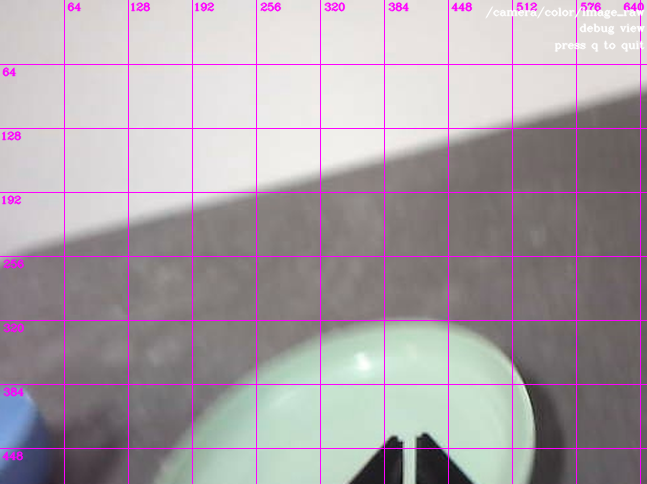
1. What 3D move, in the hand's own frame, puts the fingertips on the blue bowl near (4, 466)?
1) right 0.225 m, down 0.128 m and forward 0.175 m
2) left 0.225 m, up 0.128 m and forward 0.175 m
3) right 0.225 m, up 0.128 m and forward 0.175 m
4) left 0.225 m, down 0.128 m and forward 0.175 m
4)
